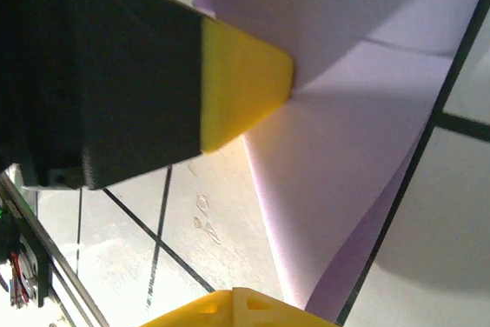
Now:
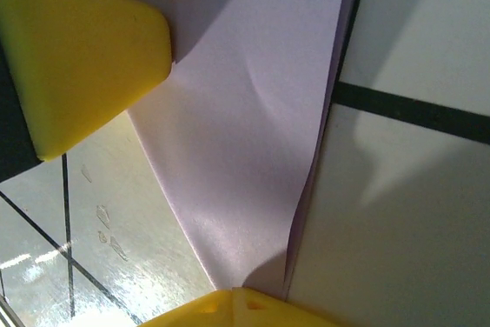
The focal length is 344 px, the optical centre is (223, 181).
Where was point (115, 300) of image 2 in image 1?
[199, 279]
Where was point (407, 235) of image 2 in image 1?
[489, 232]
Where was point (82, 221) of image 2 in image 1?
[180, 208]
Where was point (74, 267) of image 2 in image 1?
[161, 248]
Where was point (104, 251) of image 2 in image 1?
[197, 235]
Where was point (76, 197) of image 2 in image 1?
[177, 187]
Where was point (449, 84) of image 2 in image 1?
out of view
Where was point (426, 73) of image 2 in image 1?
out of view
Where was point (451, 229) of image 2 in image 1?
out of view
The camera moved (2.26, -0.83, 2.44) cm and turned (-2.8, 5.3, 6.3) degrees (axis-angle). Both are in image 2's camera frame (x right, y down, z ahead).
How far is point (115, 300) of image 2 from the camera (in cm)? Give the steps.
Same point in image 1: (199, 279)
Lens distortion: small
Without the rotation = (199, 279) rotated by (2.8, -5.3, -6.3) degrees = (177, 266)
Disparity in x = 177 - 115 = 62 px
Pixels from centre = 177 - 223 = -46 px
Depth = (focal length * move right - pixels from centre * move ahead) / disparity = (344 * 2.26 - (-46) * 2.44) / 62 = (777.44 - (-112.24)) / 62 = 889.68 / 62 = 14.3 cm
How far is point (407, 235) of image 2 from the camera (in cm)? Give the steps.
Same point in image 1: (489, 232)
Lens distortion: small
Without the rotation = (489, 232) rotated by (2.8, -5.3, -6.3) degrees = (443, 187)
Disparity in y = 187 - 235 = -48 px
Pixels from centre = 187 - 181 = 6 px
Depth = (focal length * move down - pixels from centre * move ahead) / disparity = (344 * (-0.83) - 6 * 2.44) / (-48) = (-285.52 - 14.64) / (-48) = -300.16 / (-48) = 6.3 cm
